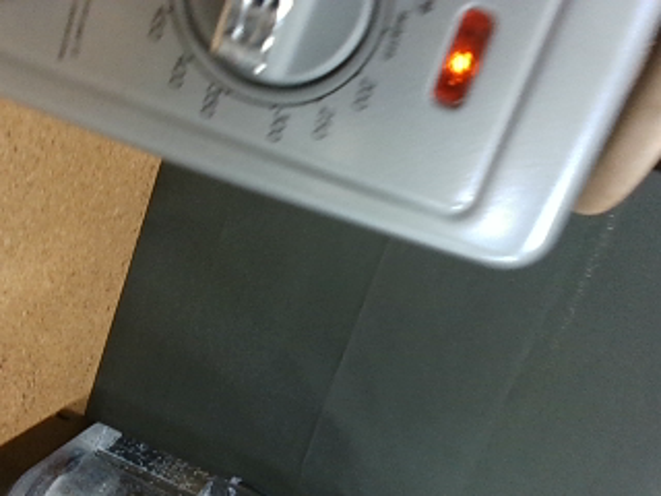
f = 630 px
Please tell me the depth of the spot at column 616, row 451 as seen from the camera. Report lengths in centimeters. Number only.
45.7

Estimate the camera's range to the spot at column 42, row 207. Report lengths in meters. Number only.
0.383

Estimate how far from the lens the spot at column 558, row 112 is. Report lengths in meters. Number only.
0.134

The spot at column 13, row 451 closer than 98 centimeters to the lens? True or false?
true

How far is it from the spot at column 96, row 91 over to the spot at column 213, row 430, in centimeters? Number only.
45.1

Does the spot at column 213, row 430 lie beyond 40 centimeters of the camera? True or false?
true

